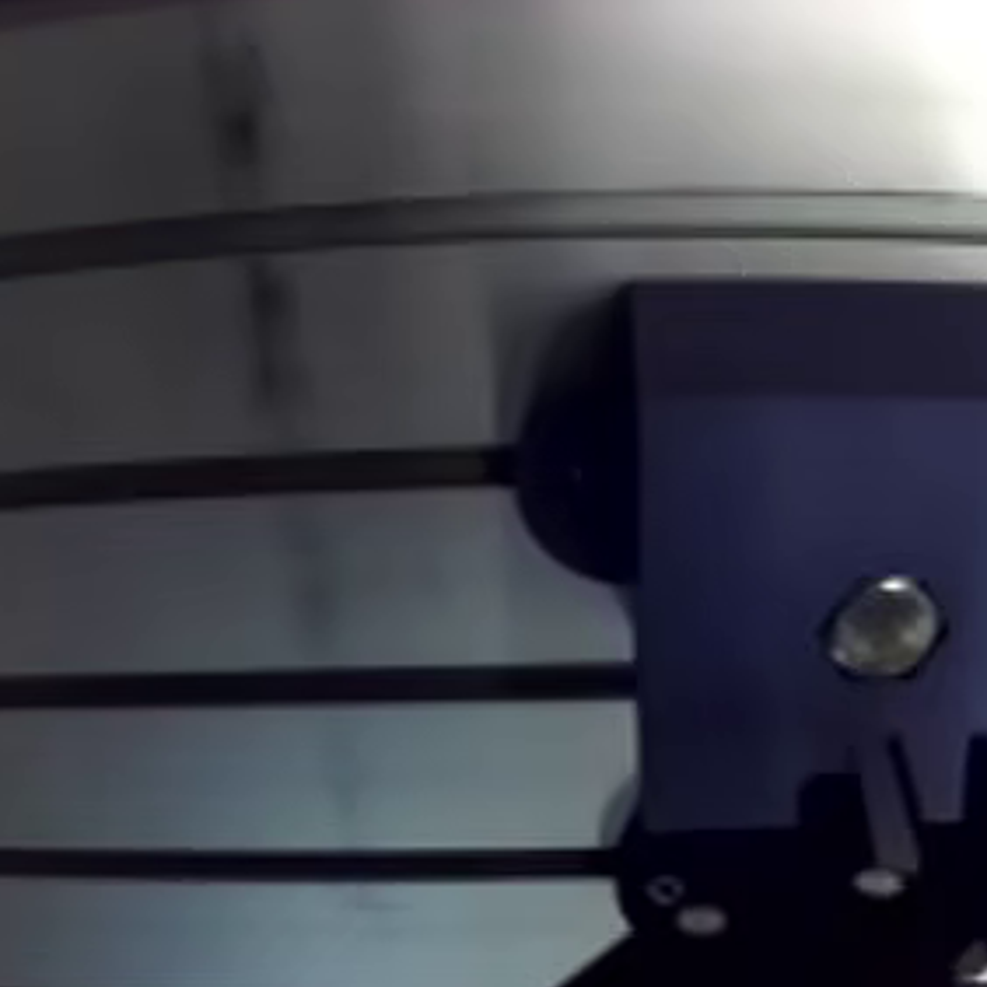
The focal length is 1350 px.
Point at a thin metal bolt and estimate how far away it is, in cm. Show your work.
Pixel: (883, 631)
Endpoints: (845, 669), (925, 590)
Span in the image = √((925 - 845)² + (669 - 590)²) = 112 px
Physical span ≈ 1.7 cm
Distance from the camera = focal length × physical span / span in the image = 1350 × 1.7 / 112 = 20.5 cm
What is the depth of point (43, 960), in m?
0.322
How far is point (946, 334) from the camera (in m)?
0.215
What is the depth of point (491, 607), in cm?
27.8
